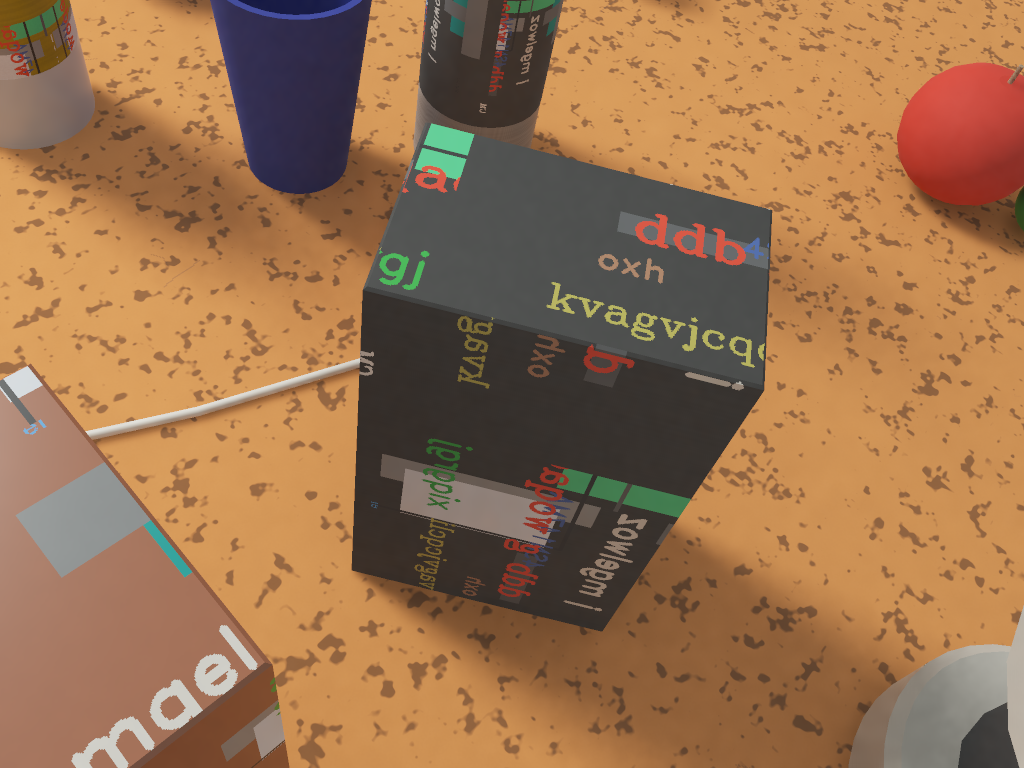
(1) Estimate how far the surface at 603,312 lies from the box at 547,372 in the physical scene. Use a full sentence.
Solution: distance from the box at 547,372 to the surface at 603,312 is roughly 2 cm
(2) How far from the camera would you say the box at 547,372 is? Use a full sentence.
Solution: The camera is separated from the box at 547,372 by 23 cm.
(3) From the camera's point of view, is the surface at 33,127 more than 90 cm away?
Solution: no
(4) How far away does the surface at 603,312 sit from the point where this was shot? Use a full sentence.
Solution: The photo places the surface at 603,312 at a depth of 23 cm.
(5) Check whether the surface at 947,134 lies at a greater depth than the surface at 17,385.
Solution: yes
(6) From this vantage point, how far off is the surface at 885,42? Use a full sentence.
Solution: From where the picture was taken, the surface at 885,42 is about 61 cm away.
